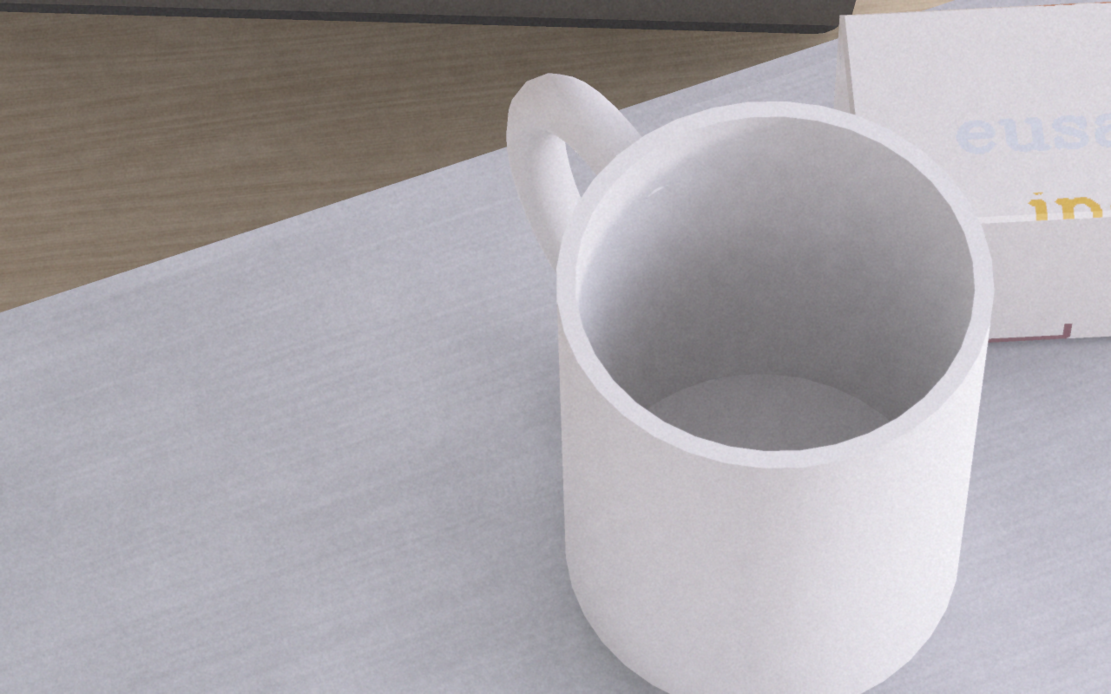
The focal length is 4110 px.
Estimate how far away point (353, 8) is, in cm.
106.1
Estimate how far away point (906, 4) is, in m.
1.077
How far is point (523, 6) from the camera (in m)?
1.045
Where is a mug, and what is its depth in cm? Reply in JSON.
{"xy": [763, 345], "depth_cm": 71.6}
